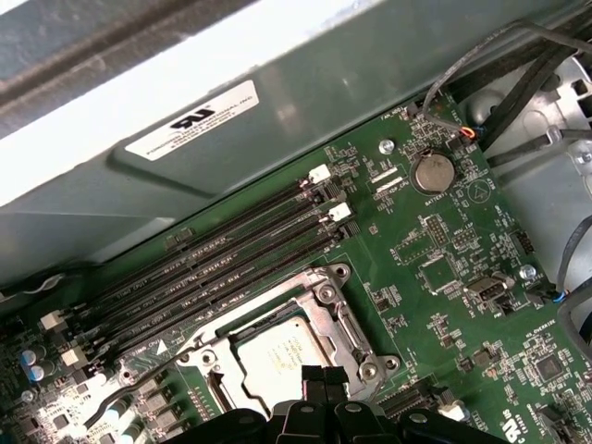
<question>Determine whether the spot at <42, 339> is located at a distance greater than 80 mm from the camera. (Y/N)</question>
<answer>Y</answer>
<question>What is the Euclidean distance between the spot at <42, 339> and the spot at <292, 327> in mm?</question>
<answer>133 mm</answer>
<question>Distance of the spot at <490, 49> from the lens in mm?</question>
<answer>189 mm</answer>
<question>how far away is the spot at <67, 274> from the spot at <365, 350>
Measure in mm.</question>
<answer>157 mm</answer>
<question>From where this photo was taken, how far away is the spot at <174, 426> in mm?</question>
<answer>187 mm</answer>
<question>Distance, the spot at <51, 141> to the spot at <490, 49> in mm?</question>
<answer>213 mm</answer>
<question>Let me know whether the spot at <365, 350> is farther from the camera than 300 mm. (Y/N)</question>
<answer>N</answer>
<question>camera distance: the spot at <51, 141> less than the spot at <292, 327>? (Y/N)</question>
<answer>Y</answer>
